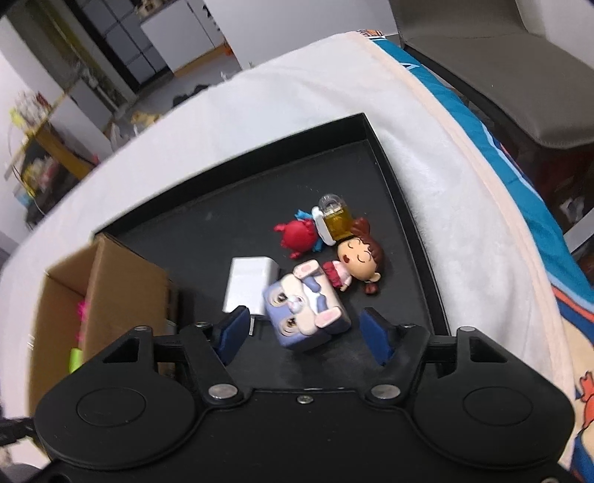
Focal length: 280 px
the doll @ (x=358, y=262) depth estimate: 17.5 cm
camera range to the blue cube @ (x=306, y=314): 16.1 cm
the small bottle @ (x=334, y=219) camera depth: 20.1 cm
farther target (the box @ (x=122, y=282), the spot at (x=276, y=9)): the spot at (x=276, y=9)
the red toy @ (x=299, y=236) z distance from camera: 20.6 cm
